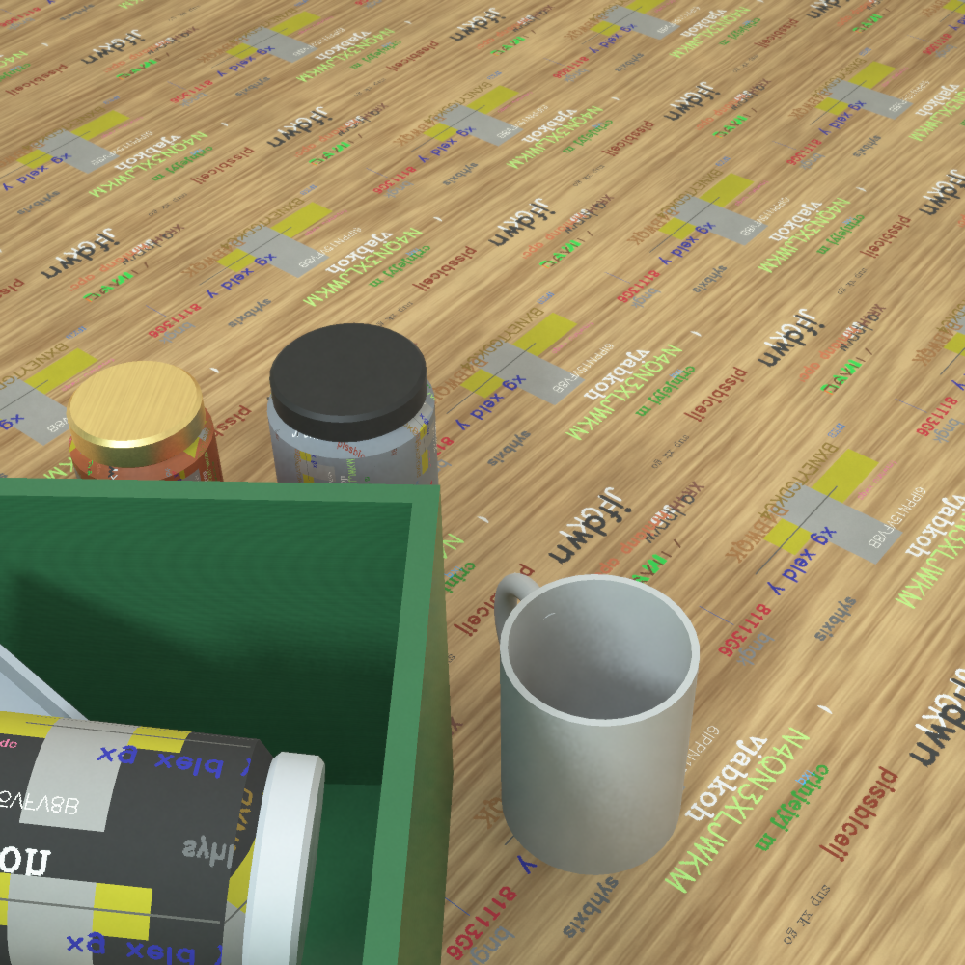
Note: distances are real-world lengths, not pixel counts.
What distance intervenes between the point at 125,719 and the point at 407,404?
17.6 cm

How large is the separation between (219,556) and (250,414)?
11.27 inches

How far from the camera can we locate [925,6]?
1.178 m

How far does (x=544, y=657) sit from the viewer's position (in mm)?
624

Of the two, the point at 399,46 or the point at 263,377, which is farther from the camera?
the point at 399,46

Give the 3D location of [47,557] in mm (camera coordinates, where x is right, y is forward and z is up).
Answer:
(-160, 556, -28)

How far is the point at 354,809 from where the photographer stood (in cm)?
63.5

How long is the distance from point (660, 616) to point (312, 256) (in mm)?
430

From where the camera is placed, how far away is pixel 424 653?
1.570 ft

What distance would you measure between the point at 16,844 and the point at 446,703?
0.218 metres

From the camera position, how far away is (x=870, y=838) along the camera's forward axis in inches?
24.60

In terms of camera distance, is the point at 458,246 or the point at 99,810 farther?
the point at 458,246

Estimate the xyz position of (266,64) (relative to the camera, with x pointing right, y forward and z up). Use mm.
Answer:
(-160, 1124, 311)

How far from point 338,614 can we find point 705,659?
0.669 ft

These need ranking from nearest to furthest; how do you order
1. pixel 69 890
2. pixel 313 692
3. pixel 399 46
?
pixel 69 890 → pixel 313 692 → pixel 399 46

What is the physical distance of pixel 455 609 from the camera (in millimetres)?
721

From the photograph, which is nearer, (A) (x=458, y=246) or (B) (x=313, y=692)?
(B) (x=313, y=692)

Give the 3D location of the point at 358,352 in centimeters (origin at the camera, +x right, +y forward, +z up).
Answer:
(-5.5, 67.1, 5.8)

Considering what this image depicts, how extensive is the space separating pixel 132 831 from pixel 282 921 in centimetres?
4.7

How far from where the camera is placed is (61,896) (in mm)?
404

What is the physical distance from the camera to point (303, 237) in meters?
0.955

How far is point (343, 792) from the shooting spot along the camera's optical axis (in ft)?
2.104

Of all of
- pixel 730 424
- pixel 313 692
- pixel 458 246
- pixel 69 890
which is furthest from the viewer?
pixel 458 246
